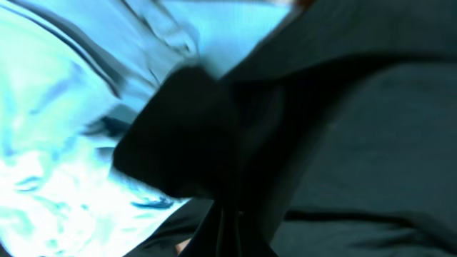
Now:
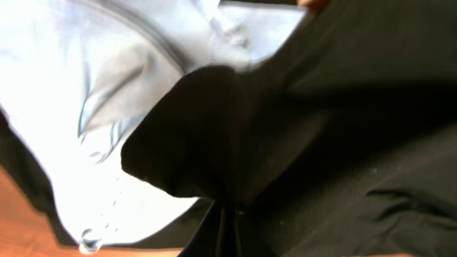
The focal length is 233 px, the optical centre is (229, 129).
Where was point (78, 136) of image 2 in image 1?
[7, 160]
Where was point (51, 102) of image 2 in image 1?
out of view
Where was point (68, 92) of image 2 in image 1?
out of view
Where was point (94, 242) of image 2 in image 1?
out of view
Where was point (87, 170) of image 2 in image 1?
[25, 196]
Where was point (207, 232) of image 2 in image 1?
on the gripper
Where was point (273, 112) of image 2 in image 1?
[237, 127]
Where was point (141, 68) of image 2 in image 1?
[66, 80]
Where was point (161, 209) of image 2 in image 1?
[120, 236]
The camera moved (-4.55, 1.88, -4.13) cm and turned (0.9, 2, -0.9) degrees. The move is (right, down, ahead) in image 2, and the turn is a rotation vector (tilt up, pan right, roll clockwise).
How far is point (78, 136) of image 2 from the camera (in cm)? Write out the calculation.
In image 1: (7, 160)
Lens distortion: small
Corrected for the turn = (7, 160) rotated by (-0.9, -2, 0.9) degrees = (-10, 161)
Parallax in x = -10 - 78 = -88 px
Pixels from centre = -10 - 229 = -239 px
Depth = (focal length * move right - pixels from centre * move ahead) / parallax = (233 * (-4.55) - (-239) * (-4.13)) / (-88) = (-1060.15 - 987.07) / (-88) = -2047.22 / (-88) = 23.3 cm
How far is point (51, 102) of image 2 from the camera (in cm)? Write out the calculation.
In image 1: out of view, so can't triangulate
Estimated depth: about 21.8 cm
